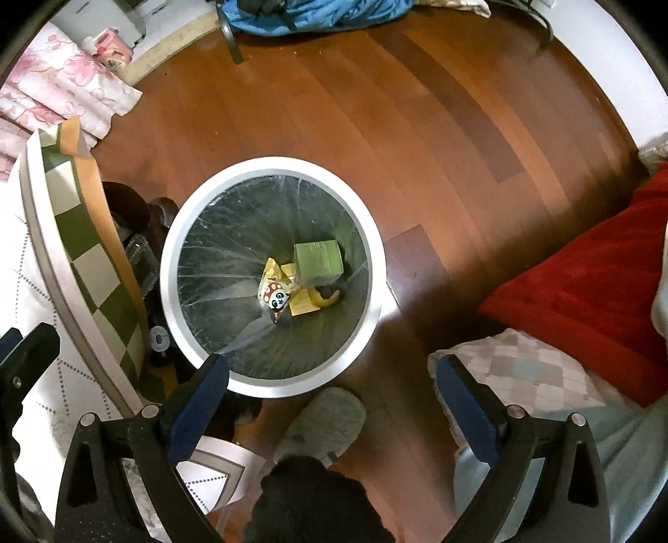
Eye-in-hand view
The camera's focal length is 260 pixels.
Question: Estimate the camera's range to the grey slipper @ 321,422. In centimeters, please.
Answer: 42.6

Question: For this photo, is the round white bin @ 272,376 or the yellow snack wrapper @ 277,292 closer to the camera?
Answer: round white bin

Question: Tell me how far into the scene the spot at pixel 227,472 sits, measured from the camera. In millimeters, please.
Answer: 221

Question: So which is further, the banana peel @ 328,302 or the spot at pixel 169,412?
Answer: banana peel @ 328,302

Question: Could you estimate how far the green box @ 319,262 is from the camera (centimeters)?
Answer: 39.4

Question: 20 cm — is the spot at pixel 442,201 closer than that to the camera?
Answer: no

